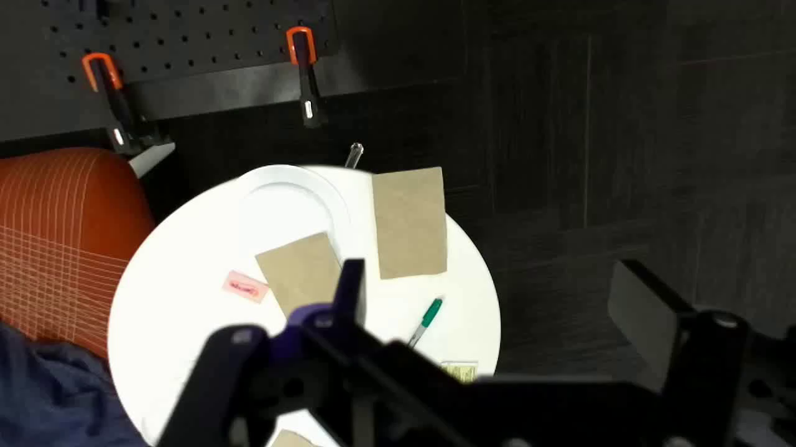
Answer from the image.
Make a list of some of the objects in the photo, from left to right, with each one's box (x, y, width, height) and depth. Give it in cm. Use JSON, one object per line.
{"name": "dark blue cloth", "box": [0, 323, 147, 124], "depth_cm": 89.4}
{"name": "orange chair", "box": [0, 148, 154, 209], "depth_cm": 86.1}
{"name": "orange black clamp", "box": [82, 53, 61, 102], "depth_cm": 48.8}
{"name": "pink packet", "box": [222, 271, 47, 33], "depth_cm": 66.5}
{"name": "white plate", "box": [234, 165, 120, 97], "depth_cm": 63.8}
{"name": "brown paper napkin", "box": [256, 233, 84, 84], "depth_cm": 66.8}
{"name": "orange black clamp", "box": [286, 26, 40, 102], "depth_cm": 50.0}
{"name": "brown paper napkin", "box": [373, 167, 74, 112], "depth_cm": 66.7}

